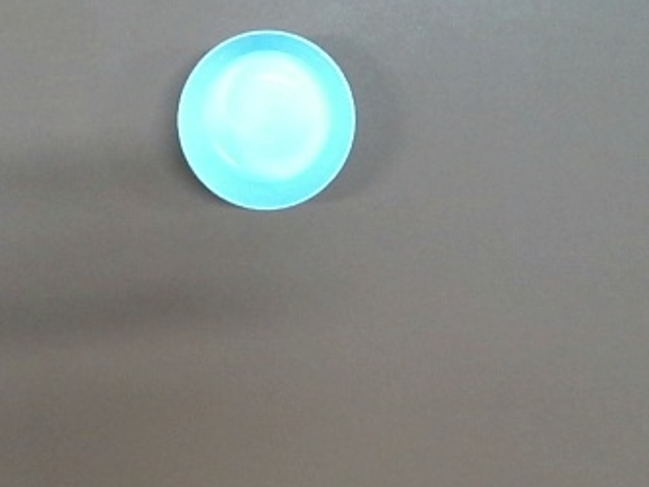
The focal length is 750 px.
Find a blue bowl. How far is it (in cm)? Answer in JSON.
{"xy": [267, 105], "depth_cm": 54.1}
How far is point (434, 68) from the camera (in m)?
0.53
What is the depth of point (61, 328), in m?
0.60
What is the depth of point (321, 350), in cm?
59.9
